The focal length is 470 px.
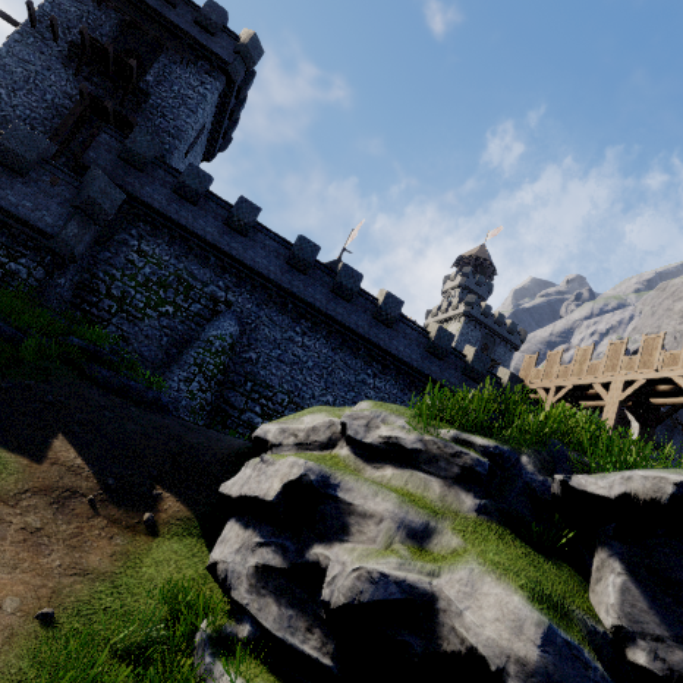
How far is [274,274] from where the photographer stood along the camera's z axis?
1012 inches

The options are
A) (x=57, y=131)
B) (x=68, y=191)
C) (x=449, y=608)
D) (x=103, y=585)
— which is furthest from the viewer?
(x=57, y=131)

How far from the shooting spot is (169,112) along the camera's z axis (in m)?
27.0

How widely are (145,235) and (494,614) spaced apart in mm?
23261

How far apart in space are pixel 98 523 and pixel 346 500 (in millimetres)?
6421

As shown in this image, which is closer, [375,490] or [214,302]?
[375,490]

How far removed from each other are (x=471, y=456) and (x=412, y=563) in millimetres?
2015

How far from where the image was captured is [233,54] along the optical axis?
28813 mm

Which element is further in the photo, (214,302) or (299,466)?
(214,302)

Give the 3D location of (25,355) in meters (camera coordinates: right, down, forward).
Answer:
(-9.97, 0.45, 14.28)

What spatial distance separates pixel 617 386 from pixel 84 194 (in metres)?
27.1

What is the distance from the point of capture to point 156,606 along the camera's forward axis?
883cm

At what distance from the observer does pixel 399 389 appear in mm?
28397

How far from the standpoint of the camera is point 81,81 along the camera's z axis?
82.9 feet

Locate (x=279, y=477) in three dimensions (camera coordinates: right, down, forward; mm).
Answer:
(-1081, 2338, 7978)

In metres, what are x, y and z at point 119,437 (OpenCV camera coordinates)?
(-6.48, 2.81, 13.30)

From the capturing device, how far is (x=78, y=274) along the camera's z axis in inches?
854

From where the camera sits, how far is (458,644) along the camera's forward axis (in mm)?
5737

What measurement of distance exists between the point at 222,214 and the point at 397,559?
22194mm

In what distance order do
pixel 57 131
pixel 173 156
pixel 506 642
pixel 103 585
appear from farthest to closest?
1. pixel 173 156
2. pixel 57 131
3. pixel 103 585
4. pixel 506 642

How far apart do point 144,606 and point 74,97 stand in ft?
87.8

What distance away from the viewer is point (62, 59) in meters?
25.0

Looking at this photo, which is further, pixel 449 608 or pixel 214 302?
pixel 214 302
